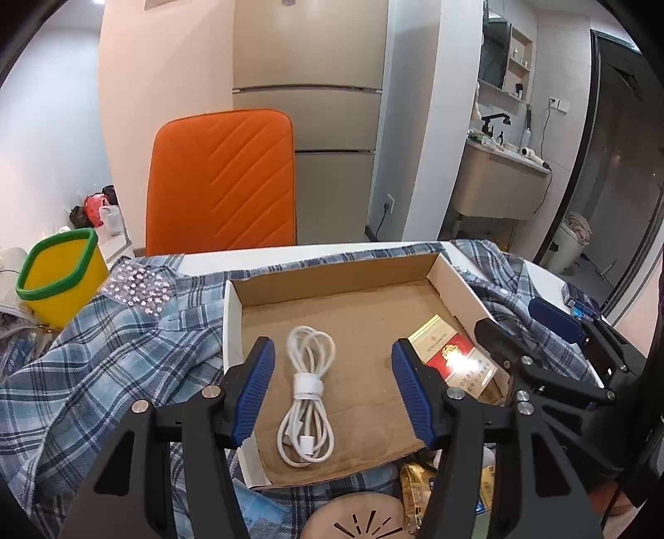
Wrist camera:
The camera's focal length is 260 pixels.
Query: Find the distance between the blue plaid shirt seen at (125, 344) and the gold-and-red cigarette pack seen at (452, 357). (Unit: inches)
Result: Roughly 12.0 in.
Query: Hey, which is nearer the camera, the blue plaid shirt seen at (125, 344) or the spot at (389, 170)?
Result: Should be the blue plaid shirt seen at (125, 344).
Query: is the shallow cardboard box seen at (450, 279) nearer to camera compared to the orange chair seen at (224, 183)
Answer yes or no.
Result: Yes
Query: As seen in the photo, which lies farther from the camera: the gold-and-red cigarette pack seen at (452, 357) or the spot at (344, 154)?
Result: Looks like the spot at (344, 154).
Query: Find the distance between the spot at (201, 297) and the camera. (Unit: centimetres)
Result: Roughly 26.3 cm.
